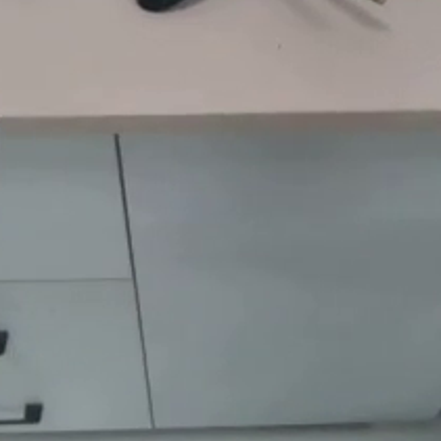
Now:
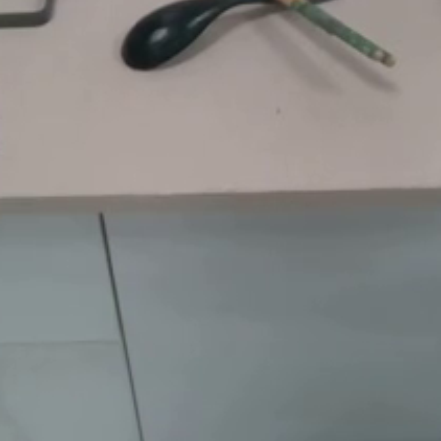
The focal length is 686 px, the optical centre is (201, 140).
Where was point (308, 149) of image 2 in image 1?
[306, 77]
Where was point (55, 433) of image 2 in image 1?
[67, 383]
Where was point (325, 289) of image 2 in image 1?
[322, 222]
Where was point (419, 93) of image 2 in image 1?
[408, 31]
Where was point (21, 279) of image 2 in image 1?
[42, 207]
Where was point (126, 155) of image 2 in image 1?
[141, 81]
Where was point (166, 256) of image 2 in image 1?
[175, 183]
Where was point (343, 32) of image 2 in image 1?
out of view
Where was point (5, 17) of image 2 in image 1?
out of view
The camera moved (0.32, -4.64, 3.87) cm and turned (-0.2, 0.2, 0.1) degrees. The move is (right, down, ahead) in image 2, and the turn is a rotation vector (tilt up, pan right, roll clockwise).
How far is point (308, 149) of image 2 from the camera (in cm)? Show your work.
Same point in image 1: (306, 77)
Lens distortion: small
Corrected for the turn = (306, 77) rotated by (0.2, -0.2, -0.1) degrees = (303, 74)
Parallax in y = 74 - 149 = -75 px
Pixels from centre = 74 - 140 = -66 px
Depth = (focal length · move down - pixels from centre · move ahead) / parallax = (686 · (-4.64) - (-66) · 3.87) / (-75) = (-3183.04 - (-255.42)) / (-75) = -2927.62 / (-75) = 39.0 cm
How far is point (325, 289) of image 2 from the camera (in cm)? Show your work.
Same point in image 1: (322, 222)
Lens distortion: small
Corrected for the turn = (322, 222) rotated by (0.2, -0.2, -0.1) degrees = (320, 219)
Parallax in y = 219 - 289 = -70 px
Pixels from centre = 219 - 140 = 79 px
Depth = (focal length · move down - pixels from centre · move ahead) / parallax = (686 · (-4.64) - 79 · 3.87) / (-70) = (-3183.04 - 305.73) / (-70) = -3488.77 / (-70) = 49.8 cm
